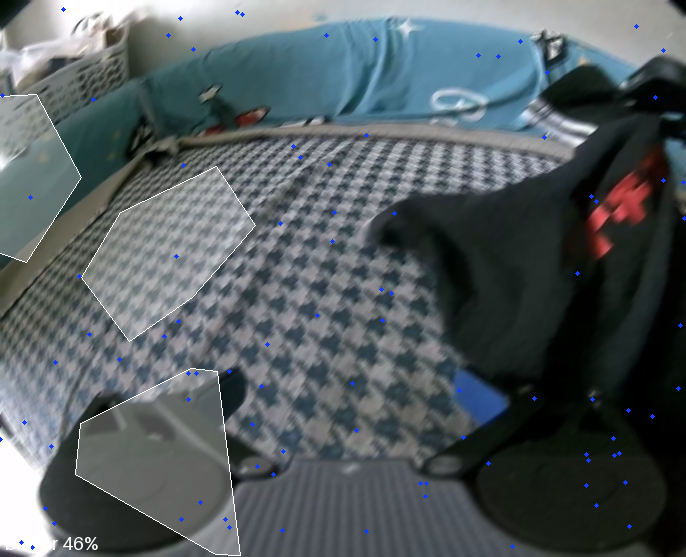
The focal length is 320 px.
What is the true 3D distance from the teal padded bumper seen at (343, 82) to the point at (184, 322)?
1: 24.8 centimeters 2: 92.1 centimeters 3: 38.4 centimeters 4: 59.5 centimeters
3
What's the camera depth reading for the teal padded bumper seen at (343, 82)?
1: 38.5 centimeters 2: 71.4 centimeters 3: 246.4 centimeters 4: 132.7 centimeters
1
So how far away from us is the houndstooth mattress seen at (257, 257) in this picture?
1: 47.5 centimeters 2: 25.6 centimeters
2
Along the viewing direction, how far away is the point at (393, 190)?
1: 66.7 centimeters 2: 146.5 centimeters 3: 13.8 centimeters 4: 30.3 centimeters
4
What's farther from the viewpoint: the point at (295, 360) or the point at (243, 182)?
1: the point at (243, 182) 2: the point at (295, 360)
1
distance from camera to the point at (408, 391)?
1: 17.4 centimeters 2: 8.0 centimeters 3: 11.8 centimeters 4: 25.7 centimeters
1
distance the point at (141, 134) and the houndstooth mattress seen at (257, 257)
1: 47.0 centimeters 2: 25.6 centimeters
1
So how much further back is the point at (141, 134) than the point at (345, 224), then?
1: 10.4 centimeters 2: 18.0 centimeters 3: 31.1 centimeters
2
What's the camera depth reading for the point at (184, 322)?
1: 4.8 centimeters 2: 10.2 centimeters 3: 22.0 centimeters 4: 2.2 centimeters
3
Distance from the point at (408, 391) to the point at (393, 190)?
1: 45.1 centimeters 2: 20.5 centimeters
2
